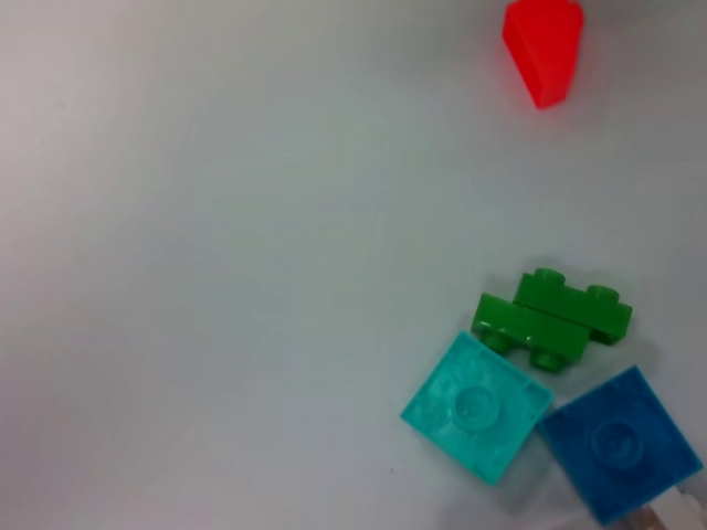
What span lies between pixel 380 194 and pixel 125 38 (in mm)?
114

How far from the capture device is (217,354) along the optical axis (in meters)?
0.211

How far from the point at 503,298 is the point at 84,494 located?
0.140 metres

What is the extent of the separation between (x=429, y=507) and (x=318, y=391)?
46mm

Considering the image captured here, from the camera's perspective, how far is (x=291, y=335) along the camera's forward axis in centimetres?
21.0

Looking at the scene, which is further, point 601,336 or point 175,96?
point 175,96

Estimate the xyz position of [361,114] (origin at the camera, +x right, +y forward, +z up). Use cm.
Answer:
(0.1, 22.8, 5.3)

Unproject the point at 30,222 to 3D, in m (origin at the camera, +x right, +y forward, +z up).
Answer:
(-0.113, 0.232, 0.016)

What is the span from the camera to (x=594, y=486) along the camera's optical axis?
7.06 inches

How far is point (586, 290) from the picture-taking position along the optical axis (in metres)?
0.203

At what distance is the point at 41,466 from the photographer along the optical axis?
0.683 ft

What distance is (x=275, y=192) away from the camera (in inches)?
8.82

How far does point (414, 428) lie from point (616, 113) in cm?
12.0

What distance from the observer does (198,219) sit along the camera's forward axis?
22.5cm

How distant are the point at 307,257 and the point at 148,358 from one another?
60 millimetres

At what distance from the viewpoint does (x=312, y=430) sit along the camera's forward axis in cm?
20.2

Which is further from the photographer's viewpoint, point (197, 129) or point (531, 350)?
point (197, 129)

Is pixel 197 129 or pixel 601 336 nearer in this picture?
pixel 601 336

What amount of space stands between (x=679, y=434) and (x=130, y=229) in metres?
0.178

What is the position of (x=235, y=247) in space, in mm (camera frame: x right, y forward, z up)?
(-41, 220, 7)

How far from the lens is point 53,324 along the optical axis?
221 millimetres
